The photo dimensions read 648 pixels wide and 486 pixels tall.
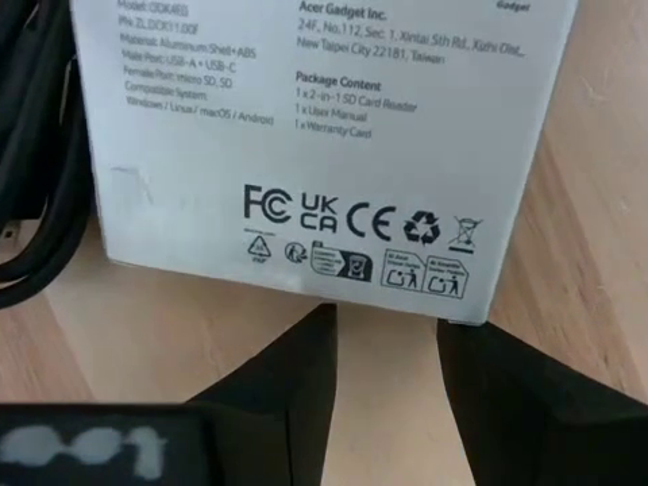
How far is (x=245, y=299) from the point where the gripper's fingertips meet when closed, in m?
0.039

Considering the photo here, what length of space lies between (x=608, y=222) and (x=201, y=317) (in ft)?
0.370

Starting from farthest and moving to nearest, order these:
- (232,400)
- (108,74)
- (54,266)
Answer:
(54,266)
(108,74)
(232,400)

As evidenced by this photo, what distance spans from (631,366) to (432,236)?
8.1 cm

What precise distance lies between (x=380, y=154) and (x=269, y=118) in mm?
21

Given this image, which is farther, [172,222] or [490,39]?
[172,222]

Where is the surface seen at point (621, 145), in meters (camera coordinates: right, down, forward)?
(0.081, -0.027, 0.113)

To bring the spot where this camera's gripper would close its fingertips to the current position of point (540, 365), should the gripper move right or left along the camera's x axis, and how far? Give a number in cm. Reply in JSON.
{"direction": "right", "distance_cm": 1.8}

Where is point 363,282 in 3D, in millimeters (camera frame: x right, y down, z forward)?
(8, 8, 89)

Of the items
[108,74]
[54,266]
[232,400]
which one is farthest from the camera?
[54,266]

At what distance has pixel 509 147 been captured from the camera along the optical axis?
7.5 cm

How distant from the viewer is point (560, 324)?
0.115 m

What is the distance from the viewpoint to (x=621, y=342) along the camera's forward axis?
11.5cm

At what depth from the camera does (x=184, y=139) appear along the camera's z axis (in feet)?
0.278

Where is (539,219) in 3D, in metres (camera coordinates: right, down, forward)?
(0.058, -0.006, 0.114)

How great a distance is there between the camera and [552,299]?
115 mm

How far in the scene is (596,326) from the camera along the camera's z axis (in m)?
0.115

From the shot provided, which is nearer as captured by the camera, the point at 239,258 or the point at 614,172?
the point at 239,258

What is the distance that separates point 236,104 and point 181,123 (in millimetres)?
12

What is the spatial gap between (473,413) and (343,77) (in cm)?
6.6

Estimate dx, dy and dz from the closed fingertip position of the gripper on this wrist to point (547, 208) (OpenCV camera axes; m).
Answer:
(0.043, -0.030, 0.006)

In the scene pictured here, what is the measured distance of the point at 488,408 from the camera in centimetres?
7.5

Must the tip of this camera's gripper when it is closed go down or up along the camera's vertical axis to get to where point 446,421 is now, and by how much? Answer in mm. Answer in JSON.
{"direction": "down", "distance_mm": 29}

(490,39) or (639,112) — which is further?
(639,112)

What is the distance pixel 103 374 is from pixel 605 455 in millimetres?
116

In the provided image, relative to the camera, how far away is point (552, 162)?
0.373ft

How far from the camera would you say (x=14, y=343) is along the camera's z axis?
0.390 ft
